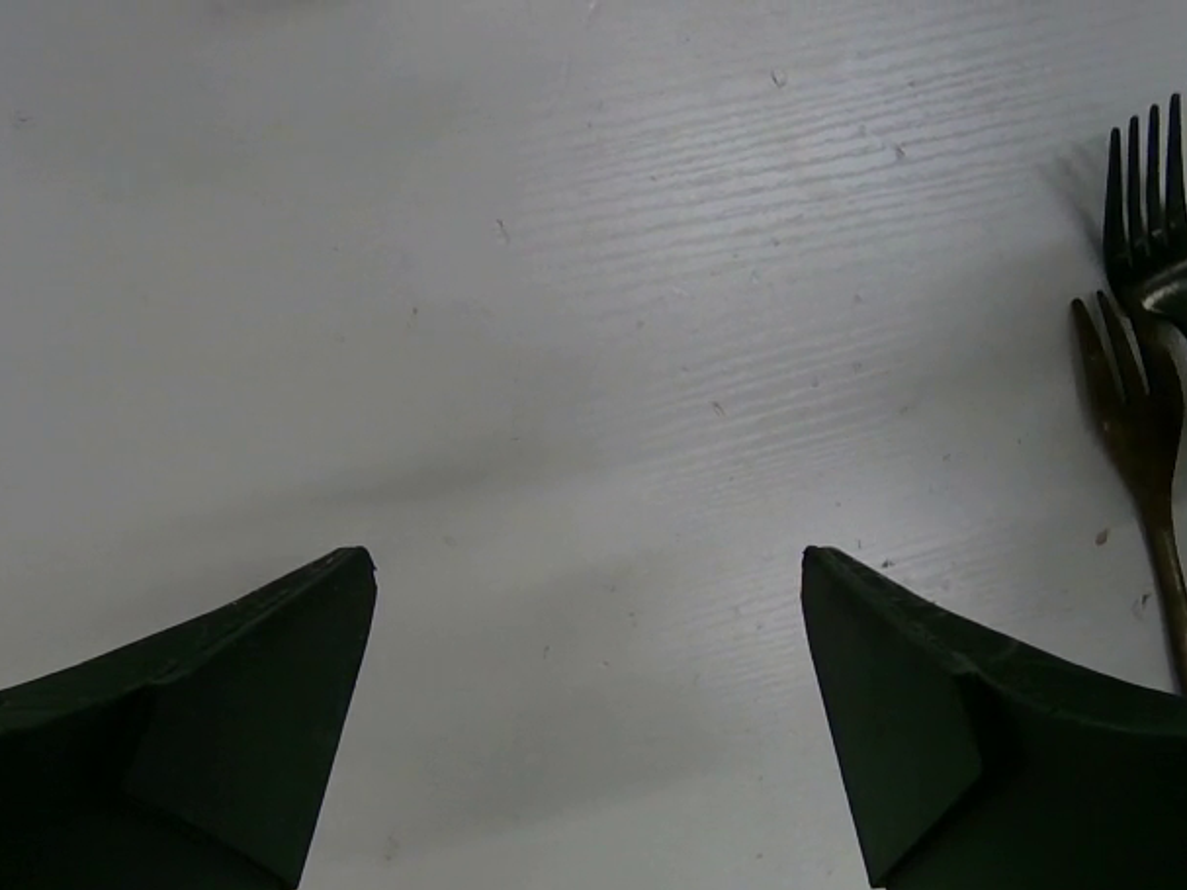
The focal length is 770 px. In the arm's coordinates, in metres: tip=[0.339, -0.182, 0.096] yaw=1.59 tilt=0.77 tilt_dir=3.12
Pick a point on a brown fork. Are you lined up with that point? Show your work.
Brown fork: at (1139, 409)
Going straight down, the gripper lands at: (581, 500)
Offset right in the image ≈ 0.168 m
Offset up in the image ≈ 0.027 m
Image right, in the arm's axes = (cos(yaw), sin(yaw)) = (cos(1.59), sin(1.59)) = (-0.019, 1.000)
Image up, in the arm's axes = (-sin(yaw), cos(yaw)) = (-1.000, -0.019)
Move = offset right × image right + offset up × image up = 0.168 × (-0.019, 1.000) + 0.027 × (-1.000, -0.019) = (-0.030, 0.167) m
New position = tip + move = (0.339, -0.182) + (-0.030, 0.167) = (0.309, -0.015) m
Distance to move = √((-0.030)² + 0.167²) = 0.170 m
Lined up (within 0.02 m)? 0.170 ≥ 0.02, so no
